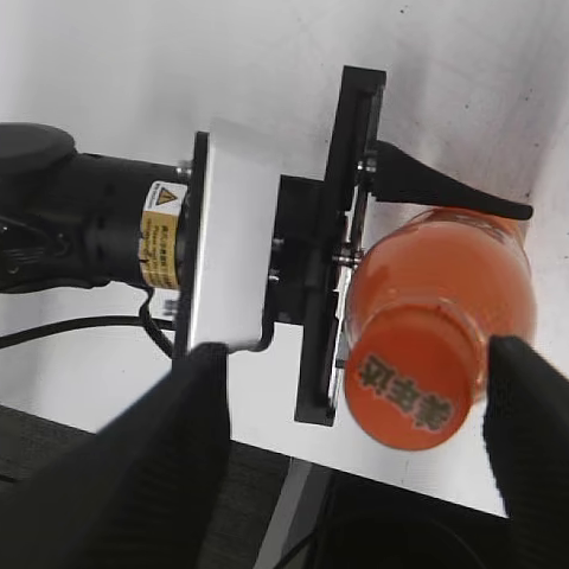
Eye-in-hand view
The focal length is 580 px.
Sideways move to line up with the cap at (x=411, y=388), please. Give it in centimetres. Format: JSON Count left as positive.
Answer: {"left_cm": -1.1}
